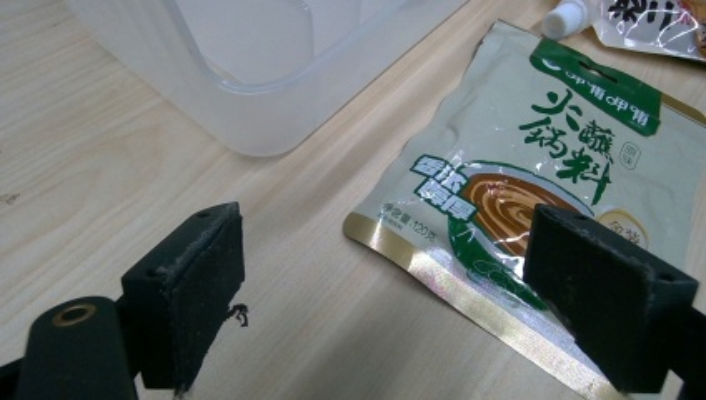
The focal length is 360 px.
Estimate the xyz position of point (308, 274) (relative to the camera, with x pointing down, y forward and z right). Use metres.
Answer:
(0.028, 0.139, -0.017)

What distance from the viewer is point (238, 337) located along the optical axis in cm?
12.6

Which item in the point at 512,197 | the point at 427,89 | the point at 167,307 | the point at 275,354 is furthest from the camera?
the point at 427,89

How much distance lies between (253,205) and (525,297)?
0.369ft

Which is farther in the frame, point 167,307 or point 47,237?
point 47,237

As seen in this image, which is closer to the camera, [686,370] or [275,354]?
[686,370]

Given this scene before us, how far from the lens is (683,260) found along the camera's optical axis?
15.5 cm

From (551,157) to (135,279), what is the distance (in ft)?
0.541

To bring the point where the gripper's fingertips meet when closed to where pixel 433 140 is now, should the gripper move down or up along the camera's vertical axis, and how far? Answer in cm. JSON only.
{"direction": "up", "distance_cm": 3.5}

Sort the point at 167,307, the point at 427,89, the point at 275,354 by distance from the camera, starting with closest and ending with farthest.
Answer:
the point at 167,307 → the point at 275,354 → the point at 427,89

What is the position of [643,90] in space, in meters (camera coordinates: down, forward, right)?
(-0.062, 0.202, 0.164)

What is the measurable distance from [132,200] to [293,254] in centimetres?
7.0

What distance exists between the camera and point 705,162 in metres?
0.185

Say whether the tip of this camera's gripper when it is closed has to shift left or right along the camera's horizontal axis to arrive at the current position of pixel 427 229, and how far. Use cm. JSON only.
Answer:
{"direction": "right", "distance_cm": 2.0}

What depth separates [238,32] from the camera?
176 mm

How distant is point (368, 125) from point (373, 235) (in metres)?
0.061

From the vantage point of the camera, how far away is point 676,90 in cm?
21.1

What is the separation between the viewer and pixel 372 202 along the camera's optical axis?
0.151 meters

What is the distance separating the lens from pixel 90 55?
7.14 inches

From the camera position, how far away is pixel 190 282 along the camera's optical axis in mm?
68

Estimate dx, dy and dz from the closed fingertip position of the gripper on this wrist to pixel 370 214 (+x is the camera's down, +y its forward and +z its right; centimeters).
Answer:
(-0.2, 3.3, -0.3)

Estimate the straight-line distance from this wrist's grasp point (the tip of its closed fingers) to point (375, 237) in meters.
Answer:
0.029

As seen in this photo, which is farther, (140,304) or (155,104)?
(155,104)

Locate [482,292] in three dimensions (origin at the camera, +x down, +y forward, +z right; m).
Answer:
(0.035, 0.137, 0.049)

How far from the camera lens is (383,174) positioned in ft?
0.532

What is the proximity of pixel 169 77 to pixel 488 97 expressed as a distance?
5.65 inches
